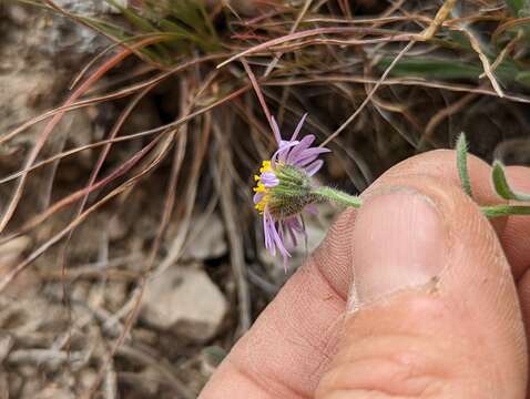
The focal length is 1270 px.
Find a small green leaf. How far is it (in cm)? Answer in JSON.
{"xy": [464, 163], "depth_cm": 14.4}
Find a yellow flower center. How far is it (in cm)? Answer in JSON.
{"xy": [263, 187], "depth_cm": 16.0}
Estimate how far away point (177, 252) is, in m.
0.188
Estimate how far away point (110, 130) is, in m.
0.186
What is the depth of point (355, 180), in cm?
18.3
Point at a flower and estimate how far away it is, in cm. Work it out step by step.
Location: (286, 188)
Edge pixels: (274, 254), (305, 114)
Size in pixels = √((305 − 274)² + (254 − 114)²) = 143 px
Actual size ≈ 1.8 cm
Depth = focal length × actual size / size in pixels = 1270 × 1.8 / 143 = 16.0 cm
